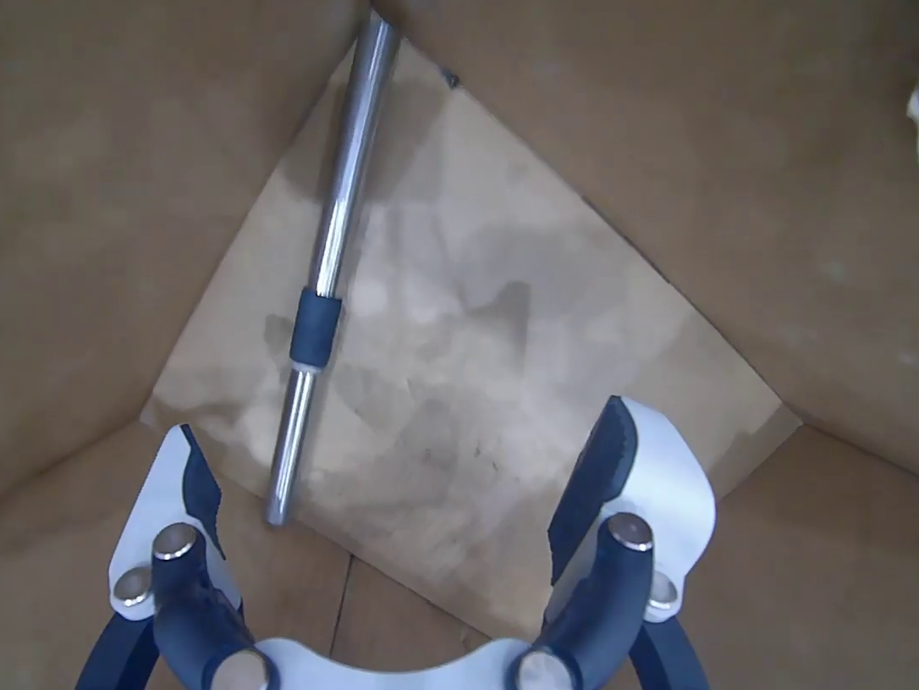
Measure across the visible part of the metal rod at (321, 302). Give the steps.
Actual size ≈ 24.9 cm
Edges: (272, 524), (384, 20)
Apparent size = √((384 − 272)² + (524 − 20)²) = 516 px
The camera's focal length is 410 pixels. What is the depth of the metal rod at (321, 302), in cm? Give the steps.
Depth = focal length × actual size / apparent size = 410 × 24.9 / 516 = 19.8 cm
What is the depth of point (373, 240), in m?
0.20
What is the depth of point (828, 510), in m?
0.19
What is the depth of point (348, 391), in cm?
22.0
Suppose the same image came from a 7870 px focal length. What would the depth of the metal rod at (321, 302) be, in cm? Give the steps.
Depth = focal length × actual size / apparent size = 7870 × 24.9 / 516 = 379.8 cm
